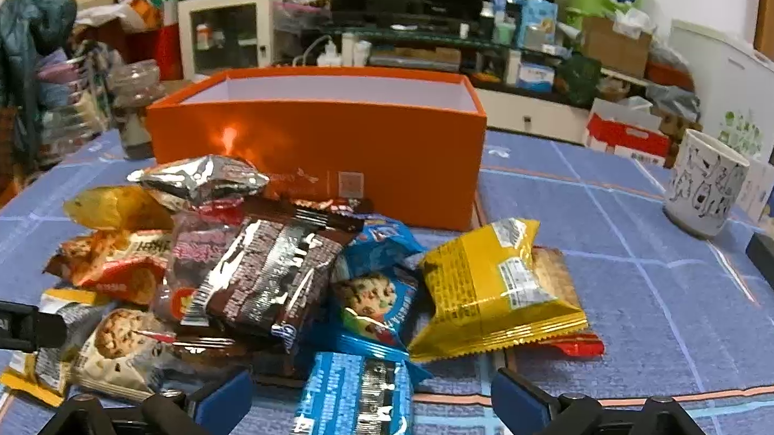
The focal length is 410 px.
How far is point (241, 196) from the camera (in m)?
0.246
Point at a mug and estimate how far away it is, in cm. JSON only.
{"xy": [705, 190], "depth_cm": 33.3}
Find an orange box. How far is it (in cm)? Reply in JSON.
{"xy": [313, 139], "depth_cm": 30.0}
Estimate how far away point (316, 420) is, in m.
0.172
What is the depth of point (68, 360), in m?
0.198
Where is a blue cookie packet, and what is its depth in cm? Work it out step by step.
Pixel: (354, 422)
Opposite edges: (295, 413), (412, 412)
Span in pixels = √((412 - 295)² + (413 - 412)²) = 117 px
Real span ≈ 5.3 cm
Depth = focal length · real span / span in pixels = 410 · 5.3 / 117 = 18.6 cm
